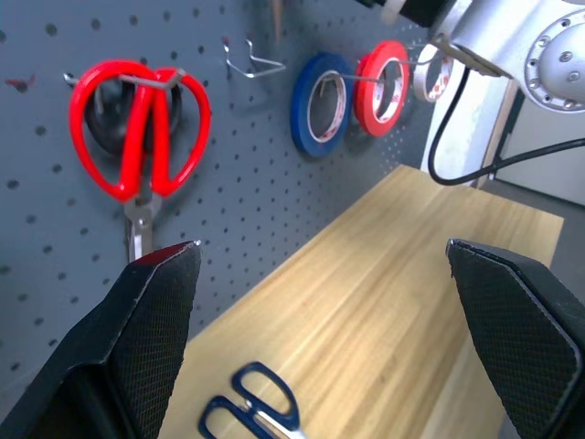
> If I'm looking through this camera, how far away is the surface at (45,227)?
It's about 0.218 m away.
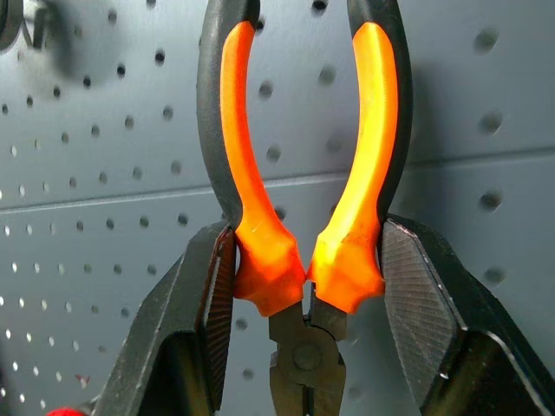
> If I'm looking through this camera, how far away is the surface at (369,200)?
It's about 0.083 m away.
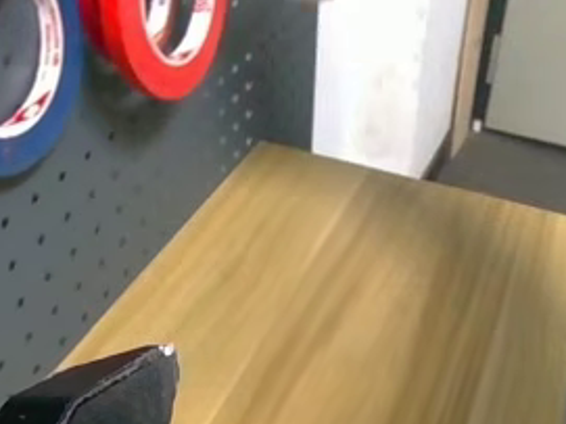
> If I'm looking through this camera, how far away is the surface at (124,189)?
It's about 0.491 m away.
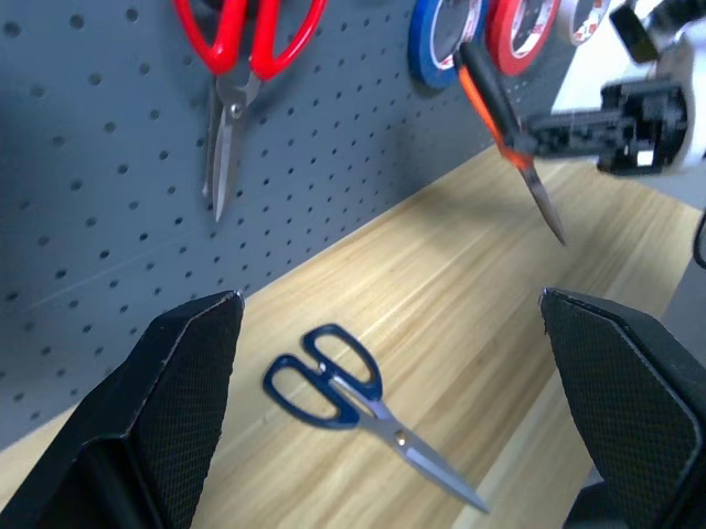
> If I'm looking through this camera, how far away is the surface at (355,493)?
It's about 0.263 m away.
